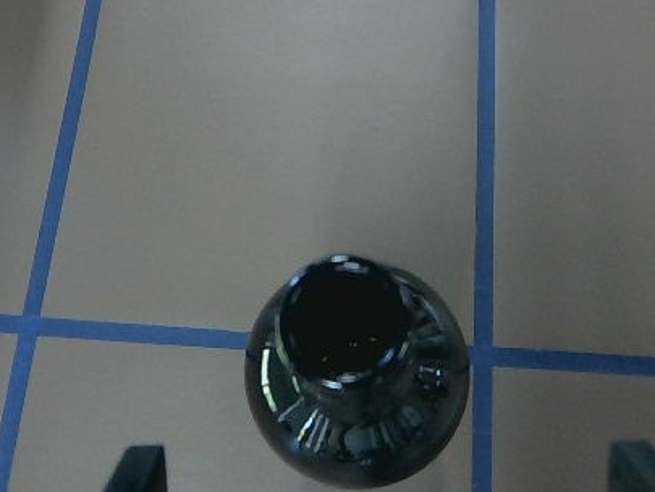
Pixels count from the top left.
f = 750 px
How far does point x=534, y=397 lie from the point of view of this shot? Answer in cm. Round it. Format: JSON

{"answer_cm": 38}

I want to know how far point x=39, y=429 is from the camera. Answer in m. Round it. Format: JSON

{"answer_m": 0.39}

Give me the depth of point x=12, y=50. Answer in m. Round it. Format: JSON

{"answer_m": 0.44}

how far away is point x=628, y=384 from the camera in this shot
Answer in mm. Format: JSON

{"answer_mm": 383}

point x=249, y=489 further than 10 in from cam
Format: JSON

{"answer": true}

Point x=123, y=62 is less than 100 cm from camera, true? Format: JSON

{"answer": true}

